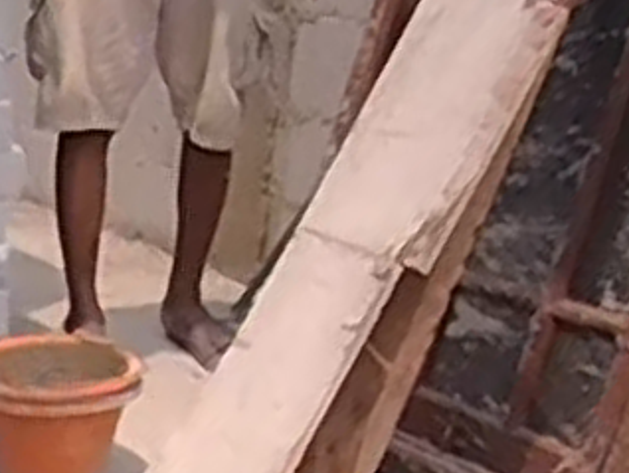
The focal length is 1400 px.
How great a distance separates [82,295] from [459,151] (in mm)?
1071

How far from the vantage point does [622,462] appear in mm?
1822

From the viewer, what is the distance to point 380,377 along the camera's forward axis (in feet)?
6.022

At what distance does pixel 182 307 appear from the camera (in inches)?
104.77

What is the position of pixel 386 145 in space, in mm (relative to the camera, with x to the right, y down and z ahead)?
(95, -122, 1894)

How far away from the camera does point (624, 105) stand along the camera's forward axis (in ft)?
6.668

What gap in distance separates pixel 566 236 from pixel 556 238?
1.9cm

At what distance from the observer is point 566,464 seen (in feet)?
6.240

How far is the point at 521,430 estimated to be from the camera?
2008 mm

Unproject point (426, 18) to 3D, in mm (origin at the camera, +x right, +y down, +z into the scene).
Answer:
(155, -305, 1994)

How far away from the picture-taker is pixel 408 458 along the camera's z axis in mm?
2055

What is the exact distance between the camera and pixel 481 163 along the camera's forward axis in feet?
5.611

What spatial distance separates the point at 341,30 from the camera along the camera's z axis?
2765 mm

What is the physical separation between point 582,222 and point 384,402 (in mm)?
404

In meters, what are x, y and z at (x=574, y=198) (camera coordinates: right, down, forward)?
(0.365, -0.053, 2.041)
